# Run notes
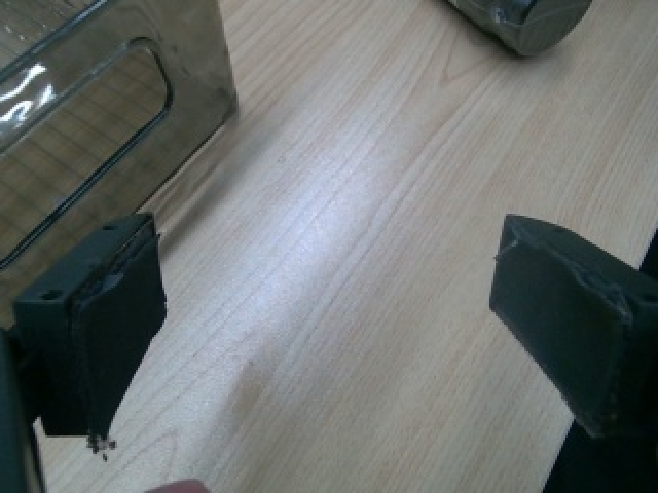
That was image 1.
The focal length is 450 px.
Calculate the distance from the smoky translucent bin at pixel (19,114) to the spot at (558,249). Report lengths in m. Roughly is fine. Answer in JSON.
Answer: {"result_m": 0.13}
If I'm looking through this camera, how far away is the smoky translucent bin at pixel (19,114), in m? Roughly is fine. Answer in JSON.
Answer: {"result_m": 0.11}
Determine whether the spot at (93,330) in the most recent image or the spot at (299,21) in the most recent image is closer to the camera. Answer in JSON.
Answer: {"result": "spot at (93,330) in the most recent image"}
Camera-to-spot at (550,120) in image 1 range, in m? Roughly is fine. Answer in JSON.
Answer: {"result_m": 0.20}
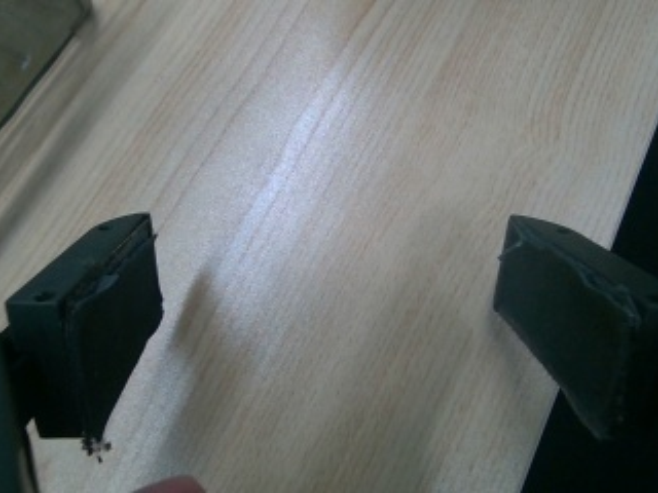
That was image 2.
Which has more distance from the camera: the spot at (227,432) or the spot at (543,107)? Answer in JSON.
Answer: {"result": "spot at (543,107)"}
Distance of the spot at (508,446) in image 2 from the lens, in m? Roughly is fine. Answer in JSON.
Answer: {"result_m": 0.11}
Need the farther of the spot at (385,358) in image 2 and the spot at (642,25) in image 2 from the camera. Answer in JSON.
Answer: {"result": "spot at (642,25) in image 2"}
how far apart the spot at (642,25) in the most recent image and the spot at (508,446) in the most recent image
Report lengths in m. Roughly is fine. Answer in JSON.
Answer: {"result_m": 0.13}
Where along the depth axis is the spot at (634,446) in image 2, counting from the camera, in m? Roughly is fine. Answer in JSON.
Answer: {"result_m": 0.10}
